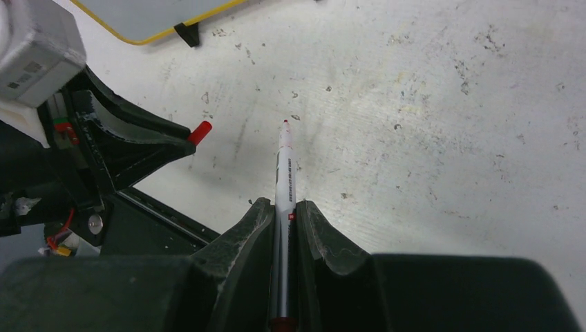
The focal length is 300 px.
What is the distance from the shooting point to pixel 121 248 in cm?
41.9

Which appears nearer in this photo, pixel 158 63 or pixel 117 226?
pixel 158 63

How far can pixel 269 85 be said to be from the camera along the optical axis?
0.332m

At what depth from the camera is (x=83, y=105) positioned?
176 mm

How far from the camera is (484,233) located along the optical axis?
251 millimetres

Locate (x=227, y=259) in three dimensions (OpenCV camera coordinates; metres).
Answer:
(-0.015, 0.022, 0.072)

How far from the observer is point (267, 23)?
33.3 centimetres

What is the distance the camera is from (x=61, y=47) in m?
0.134

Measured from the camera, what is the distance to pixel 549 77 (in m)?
0.235

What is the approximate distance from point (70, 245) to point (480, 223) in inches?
21.66

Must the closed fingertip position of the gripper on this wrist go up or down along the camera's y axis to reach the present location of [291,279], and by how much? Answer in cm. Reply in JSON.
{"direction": "down", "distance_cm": 2.1}

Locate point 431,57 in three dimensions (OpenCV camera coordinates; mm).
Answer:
(127, -98, 269)

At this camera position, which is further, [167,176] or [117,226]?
[117,226]

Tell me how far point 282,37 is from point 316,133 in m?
0.112

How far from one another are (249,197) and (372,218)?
5.36 inches

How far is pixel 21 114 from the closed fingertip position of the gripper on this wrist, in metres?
0.141

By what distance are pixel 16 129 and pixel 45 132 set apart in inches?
1.07

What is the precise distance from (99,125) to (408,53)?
0.257 m

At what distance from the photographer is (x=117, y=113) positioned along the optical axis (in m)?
0.221

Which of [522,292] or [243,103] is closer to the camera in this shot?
[522,292]

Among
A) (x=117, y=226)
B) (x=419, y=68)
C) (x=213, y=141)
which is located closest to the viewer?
(x=419, y=68)

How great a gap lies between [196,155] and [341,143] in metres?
0.181

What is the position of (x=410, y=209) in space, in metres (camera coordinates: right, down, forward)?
(0.110, 0.040, 0.274)

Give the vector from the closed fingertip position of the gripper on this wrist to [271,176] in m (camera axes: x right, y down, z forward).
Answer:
(-0.018, -0.007, 0.180)

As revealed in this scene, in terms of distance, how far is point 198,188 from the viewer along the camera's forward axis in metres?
0.369

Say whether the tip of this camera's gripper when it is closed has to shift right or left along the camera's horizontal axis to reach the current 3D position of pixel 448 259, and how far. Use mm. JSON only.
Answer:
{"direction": "right", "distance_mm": 20}

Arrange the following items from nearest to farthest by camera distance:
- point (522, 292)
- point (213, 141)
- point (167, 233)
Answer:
point (522, 292)
point (213, 141)
point (167, 233)
